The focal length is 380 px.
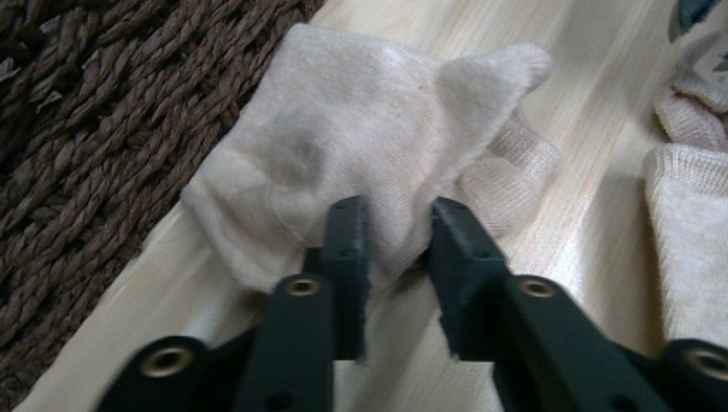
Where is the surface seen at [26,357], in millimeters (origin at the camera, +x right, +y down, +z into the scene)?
(-89, 40, 98)

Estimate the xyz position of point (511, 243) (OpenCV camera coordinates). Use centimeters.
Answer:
(4.5, 1.2, 11.4)

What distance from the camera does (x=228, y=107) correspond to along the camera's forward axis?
0.12 m

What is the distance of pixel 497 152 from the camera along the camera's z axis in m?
0.12

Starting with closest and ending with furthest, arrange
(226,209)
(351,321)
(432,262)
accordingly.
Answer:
(351,321) < (432,262) < (226,209)

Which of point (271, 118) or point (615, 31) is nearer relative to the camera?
point (271, 118)

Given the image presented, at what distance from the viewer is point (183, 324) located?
0.11 m

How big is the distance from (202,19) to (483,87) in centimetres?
7.9

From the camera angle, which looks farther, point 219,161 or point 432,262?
point 219,161

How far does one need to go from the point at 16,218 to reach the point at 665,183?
16.5 cm

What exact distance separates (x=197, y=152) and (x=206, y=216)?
21mm

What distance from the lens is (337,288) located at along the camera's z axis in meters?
0.07

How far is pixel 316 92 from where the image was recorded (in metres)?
0.10

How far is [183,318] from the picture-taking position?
11.1 cm

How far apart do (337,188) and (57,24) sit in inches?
2.57

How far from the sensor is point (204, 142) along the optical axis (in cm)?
12.0

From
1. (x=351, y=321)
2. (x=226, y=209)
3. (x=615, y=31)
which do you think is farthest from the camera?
(x=615, y=31)

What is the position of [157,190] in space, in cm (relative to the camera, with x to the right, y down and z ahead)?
(-6.2, -0.5, 11.2)

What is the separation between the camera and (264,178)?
10.1 centimetres

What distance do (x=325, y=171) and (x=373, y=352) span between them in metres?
0.05

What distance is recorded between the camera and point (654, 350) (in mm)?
101

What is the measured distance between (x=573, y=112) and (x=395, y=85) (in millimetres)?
72

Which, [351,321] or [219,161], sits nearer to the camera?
[351,321]
